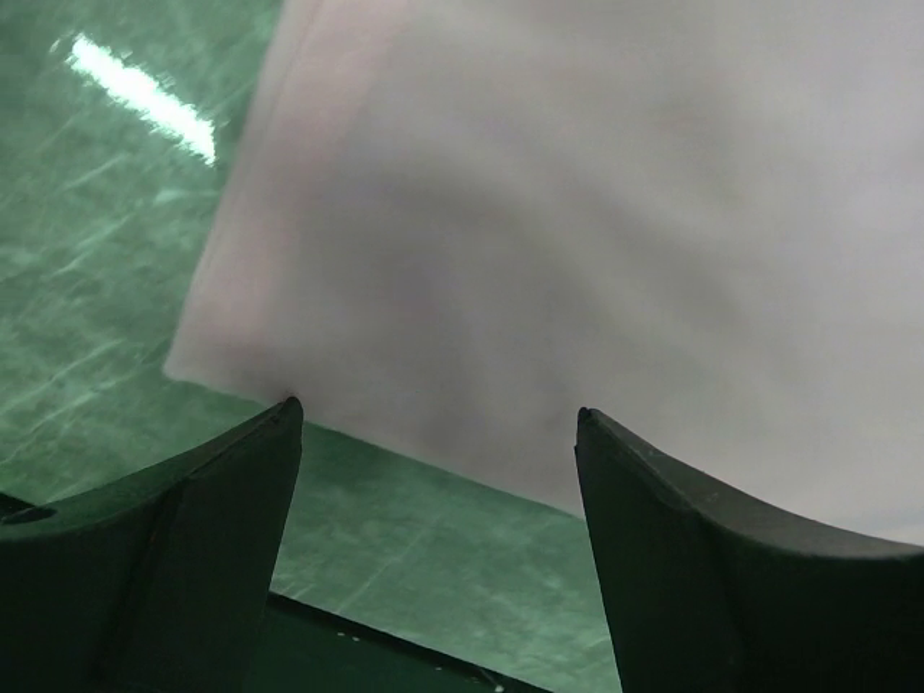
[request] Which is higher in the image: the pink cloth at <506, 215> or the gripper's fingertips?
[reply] the pink cloth at <506, 215>
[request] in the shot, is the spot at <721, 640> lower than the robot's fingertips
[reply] yes
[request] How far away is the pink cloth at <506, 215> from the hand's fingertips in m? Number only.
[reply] 0.056
